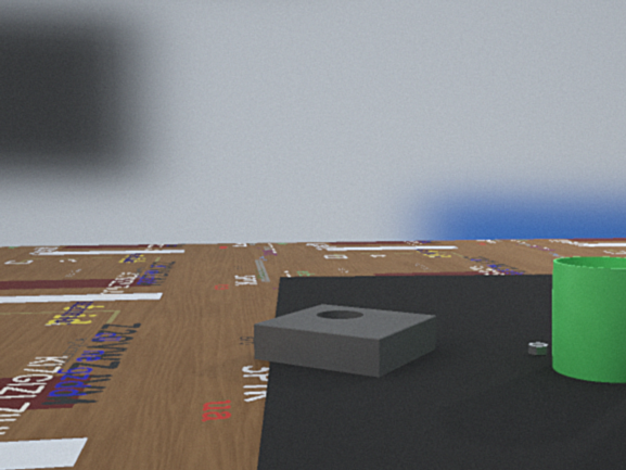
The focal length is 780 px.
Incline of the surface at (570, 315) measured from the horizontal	89°
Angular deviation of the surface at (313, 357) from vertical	0°
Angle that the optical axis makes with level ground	5°
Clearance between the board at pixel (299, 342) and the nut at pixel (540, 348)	2.0 in
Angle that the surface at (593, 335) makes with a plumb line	2°
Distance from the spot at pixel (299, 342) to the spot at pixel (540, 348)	5.3 in
